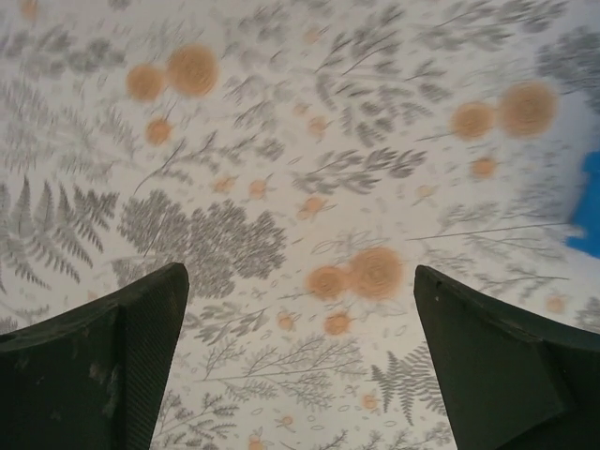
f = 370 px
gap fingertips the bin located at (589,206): 255 millimeters
